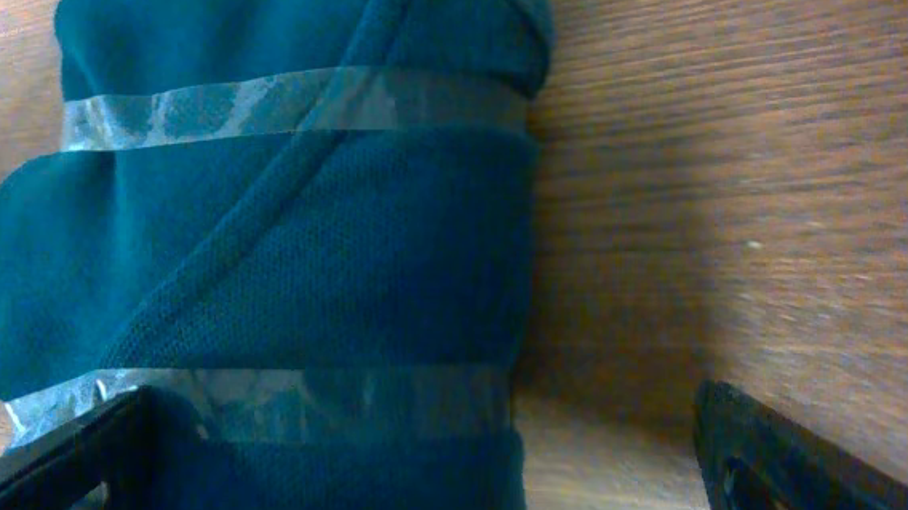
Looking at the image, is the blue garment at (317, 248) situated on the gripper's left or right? That's left.
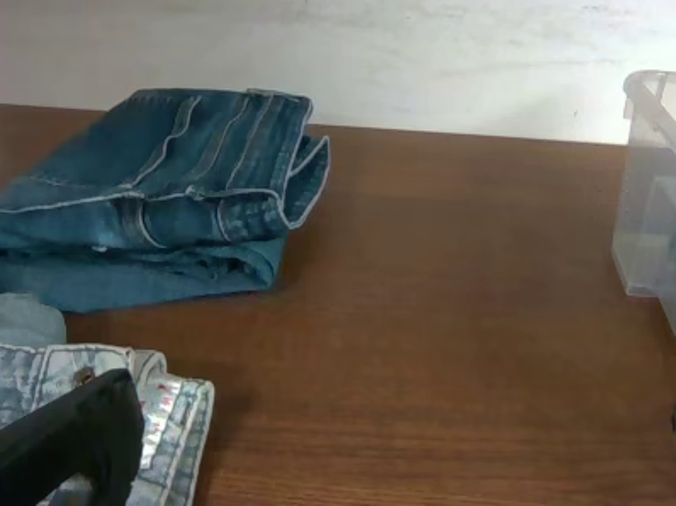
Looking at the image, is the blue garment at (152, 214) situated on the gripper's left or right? That's left.
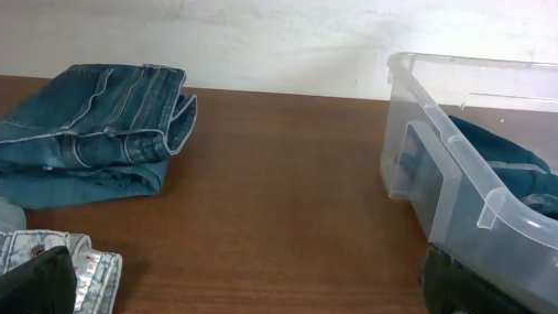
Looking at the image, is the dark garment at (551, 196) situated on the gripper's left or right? That's right.
